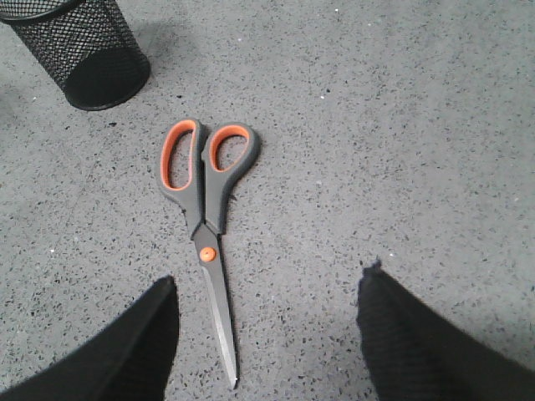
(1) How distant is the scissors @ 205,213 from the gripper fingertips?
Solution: 6.9 inches in a straight line.
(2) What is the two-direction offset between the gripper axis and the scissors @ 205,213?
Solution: It's 1.7 inches to the left and 1.7 inches down.
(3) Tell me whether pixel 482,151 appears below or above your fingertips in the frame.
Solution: Pixel 482,151 appears above the fingertips in the frame.
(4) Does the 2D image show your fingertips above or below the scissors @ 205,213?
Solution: The fingertips appear below the scissors @ 205,213 in the 2D image.
